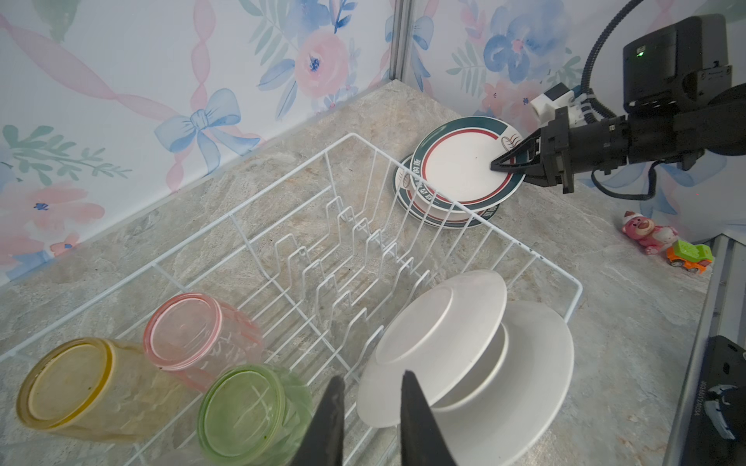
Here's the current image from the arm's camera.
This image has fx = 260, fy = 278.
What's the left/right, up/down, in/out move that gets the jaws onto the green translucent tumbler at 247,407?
left: 9.0cm, down: 11.0cm and forward: 6.5cm
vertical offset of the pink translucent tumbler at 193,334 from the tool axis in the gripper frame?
down: 8.4cm
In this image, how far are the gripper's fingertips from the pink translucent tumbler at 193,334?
around 20.2cm
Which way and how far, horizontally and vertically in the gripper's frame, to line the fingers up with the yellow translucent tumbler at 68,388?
left: 23.1cm and down: 10.0cm
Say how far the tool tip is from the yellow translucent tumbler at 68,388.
around 26.2cm
